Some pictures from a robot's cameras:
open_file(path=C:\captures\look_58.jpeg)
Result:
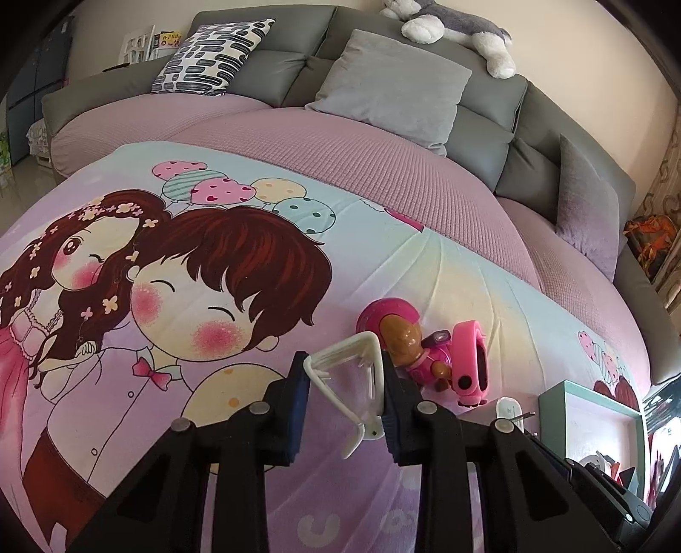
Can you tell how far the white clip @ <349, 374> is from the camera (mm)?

127

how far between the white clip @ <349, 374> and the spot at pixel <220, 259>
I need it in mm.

116

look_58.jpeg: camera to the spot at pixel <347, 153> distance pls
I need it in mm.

403

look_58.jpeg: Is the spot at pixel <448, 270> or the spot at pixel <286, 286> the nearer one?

spot at pixel <286, 286>

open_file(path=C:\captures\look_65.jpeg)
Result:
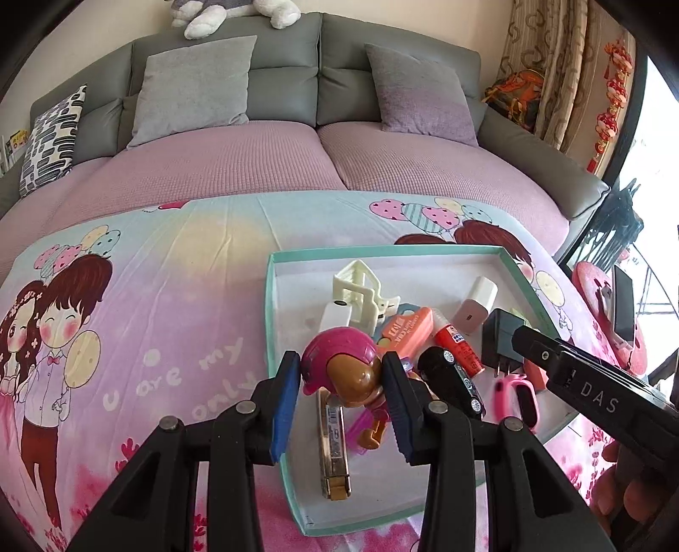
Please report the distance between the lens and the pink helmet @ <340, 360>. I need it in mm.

107

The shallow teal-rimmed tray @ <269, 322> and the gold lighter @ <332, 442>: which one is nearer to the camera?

gold lighter

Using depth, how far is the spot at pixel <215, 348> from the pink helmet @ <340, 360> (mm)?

144

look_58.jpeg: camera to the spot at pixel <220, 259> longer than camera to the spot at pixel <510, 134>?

no

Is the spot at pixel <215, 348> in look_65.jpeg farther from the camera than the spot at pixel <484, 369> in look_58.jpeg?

yes

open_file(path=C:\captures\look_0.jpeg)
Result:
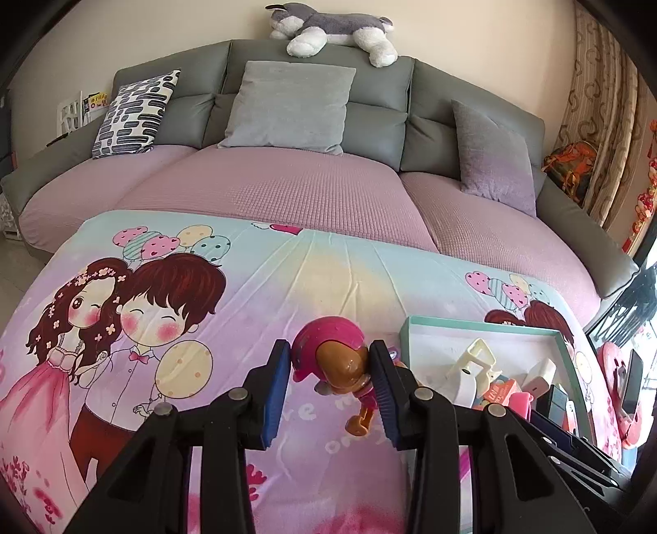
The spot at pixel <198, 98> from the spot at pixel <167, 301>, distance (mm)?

990

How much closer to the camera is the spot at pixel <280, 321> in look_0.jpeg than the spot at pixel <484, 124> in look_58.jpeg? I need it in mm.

376

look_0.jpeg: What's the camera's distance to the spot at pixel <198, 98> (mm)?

736

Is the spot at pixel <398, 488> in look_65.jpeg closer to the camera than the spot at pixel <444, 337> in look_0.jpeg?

yes

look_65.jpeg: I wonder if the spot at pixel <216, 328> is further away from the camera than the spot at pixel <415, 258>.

no

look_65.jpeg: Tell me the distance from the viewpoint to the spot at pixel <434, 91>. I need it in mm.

659

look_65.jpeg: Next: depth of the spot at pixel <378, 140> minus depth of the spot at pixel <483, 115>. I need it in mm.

-255

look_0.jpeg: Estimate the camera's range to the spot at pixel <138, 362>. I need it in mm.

197

